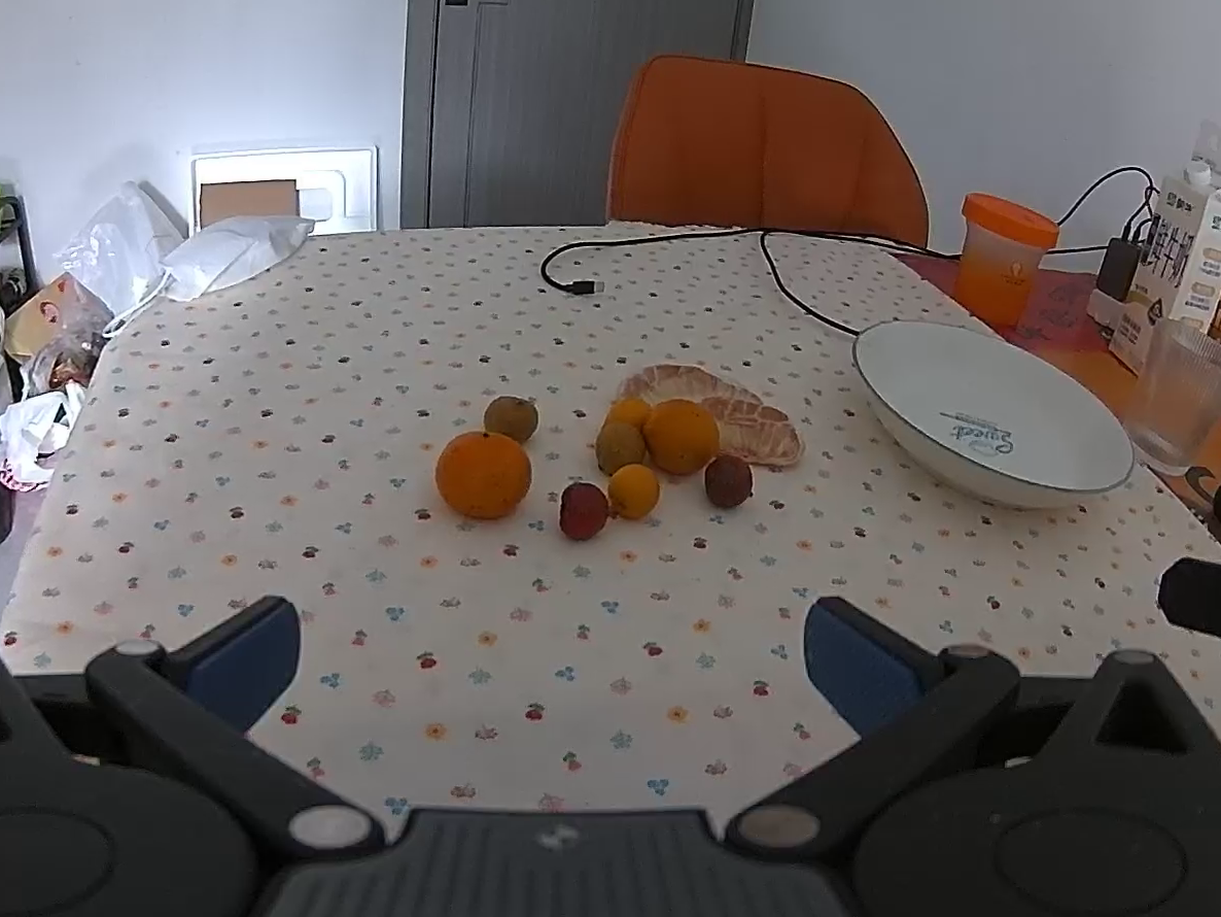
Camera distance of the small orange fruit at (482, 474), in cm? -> Looks like 33.9 cm.
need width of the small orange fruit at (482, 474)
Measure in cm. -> Something like 4.3 cm.
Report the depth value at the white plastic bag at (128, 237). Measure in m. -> Maybe 1.461 m.
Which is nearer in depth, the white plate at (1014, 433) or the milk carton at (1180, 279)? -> The white plate is nearer the lens.
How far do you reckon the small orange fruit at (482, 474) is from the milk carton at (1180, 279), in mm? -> Close to 658 mm.
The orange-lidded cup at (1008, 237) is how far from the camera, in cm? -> I'd say 60.4 cm.
